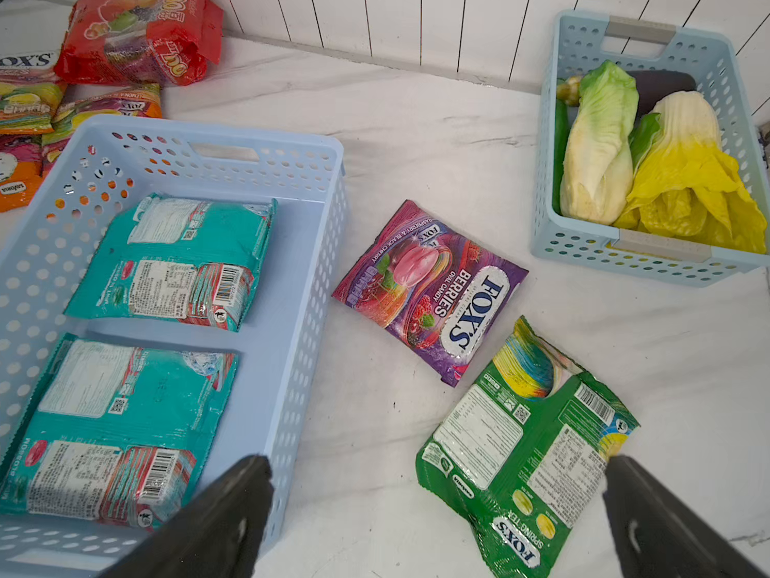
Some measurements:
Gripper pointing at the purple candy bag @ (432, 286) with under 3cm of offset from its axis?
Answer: no
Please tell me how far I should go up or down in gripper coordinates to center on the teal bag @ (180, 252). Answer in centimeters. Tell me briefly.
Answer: You'd move 4.2cm down.
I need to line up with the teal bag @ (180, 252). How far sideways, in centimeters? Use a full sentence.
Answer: Laterally, the teal bag @ (180, 252) lies away from the gripper tips by 25.0cm to the left.
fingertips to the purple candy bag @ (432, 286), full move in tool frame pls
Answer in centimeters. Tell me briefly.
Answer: Shift 0.7cm to the left, 7.2cm down and 23.8cm forward.
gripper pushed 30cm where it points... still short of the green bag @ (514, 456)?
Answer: no
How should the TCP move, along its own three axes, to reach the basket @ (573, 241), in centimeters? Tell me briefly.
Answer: Move 13.1cm to the right, 3.4cm down and 25.6cm forward.
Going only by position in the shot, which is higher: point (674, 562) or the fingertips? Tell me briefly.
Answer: The fingertips are higher in the shot.
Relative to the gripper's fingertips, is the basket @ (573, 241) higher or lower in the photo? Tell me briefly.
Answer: The basket @ (573, 241) is higher in the photo.
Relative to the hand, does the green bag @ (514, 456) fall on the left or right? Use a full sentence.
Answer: To grasp the green bag @ (514, 456), the jaws have to slide right.
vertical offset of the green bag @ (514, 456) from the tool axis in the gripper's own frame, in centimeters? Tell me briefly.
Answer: Move the gripper 17.0cm down.
